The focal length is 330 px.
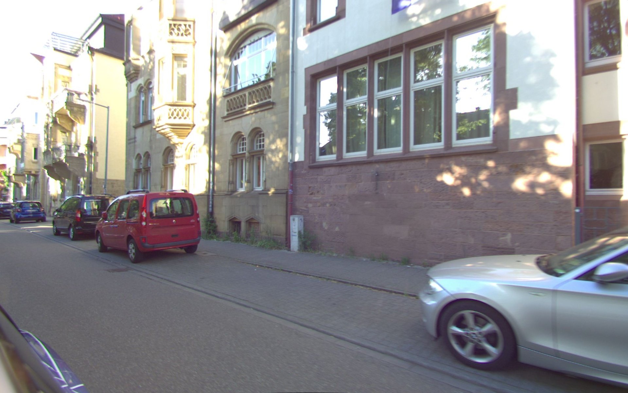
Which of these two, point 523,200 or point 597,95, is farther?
point 597,95

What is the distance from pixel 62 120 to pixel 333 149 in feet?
81.3

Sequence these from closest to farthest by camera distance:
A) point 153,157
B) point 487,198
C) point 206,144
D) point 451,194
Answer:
point 487,198, point 451,194, point 206,144, point 153,157

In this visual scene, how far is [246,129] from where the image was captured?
37.5 feet

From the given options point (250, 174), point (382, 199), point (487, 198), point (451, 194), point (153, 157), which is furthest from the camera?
point (153, 157)

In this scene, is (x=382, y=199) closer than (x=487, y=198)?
No

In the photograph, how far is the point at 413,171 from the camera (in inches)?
293

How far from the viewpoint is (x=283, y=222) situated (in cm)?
1002

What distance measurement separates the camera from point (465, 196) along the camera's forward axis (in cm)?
666

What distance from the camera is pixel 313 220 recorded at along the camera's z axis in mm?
9335

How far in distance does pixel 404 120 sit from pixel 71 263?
9.09 meters

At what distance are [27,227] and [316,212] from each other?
20.4 m

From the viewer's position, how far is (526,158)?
236 inches

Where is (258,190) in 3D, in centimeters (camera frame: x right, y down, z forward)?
(-176, -15, 1129)

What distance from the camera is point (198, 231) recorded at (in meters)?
9.27

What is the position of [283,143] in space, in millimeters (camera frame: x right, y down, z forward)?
(-804, -1570, 10197)

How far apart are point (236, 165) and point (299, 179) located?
3512 mm

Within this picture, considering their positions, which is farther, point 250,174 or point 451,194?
point 250,174

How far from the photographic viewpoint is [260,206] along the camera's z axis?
10725 millimetres

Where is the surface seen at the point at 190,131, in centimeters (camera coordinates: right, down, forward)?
(-493, -258, 1358)

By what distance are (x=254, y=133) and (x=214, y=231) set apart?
13.1ft

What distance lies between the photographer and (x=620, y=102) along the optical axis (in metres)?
6.41

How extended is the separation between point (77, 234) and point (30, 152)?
2850cm
